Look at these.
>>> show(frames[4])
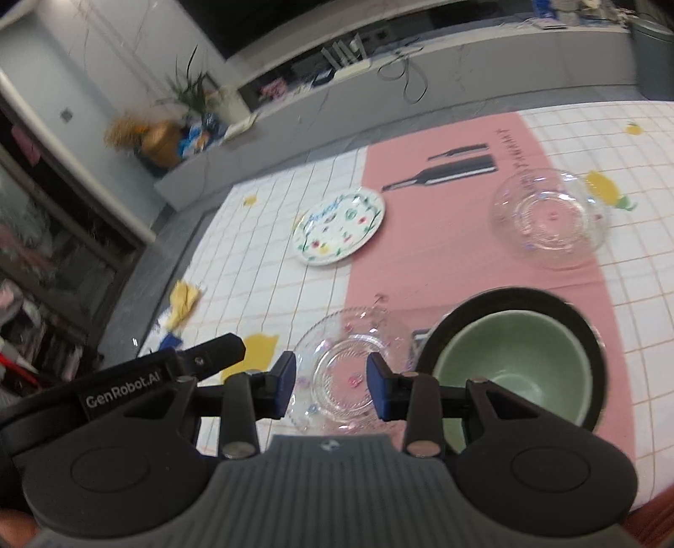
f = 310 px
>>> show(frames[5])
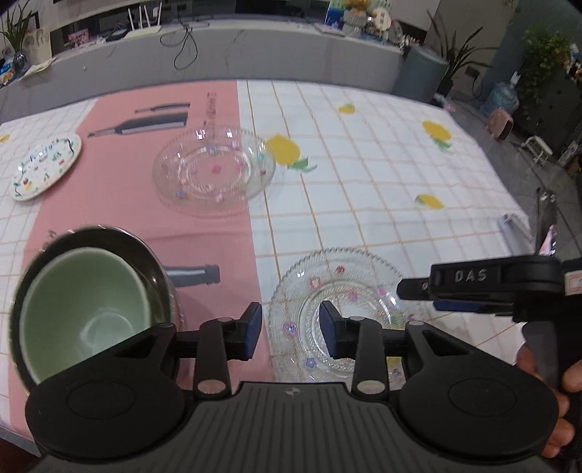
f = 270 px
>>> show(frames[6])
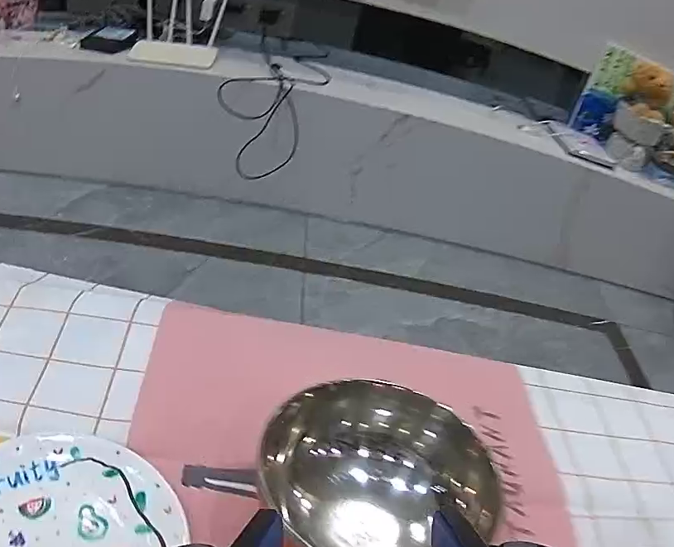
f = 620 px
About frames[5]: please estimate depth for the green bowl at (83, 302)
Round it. The green bowl at (83, 302) sits about 15 centimeters away.
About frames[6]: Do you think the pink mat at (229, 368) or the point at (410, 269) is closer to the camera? The closer one is the pink mat at (229, 368).
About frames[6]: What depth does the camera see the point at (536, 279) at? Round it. Roughly 152 centimeters from the viewpoint.
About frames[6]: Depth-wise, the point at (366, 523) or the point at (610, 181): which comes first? Going with the point at (366, 523).
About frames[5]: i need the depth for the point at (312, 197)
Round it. That's 32 centimeters.
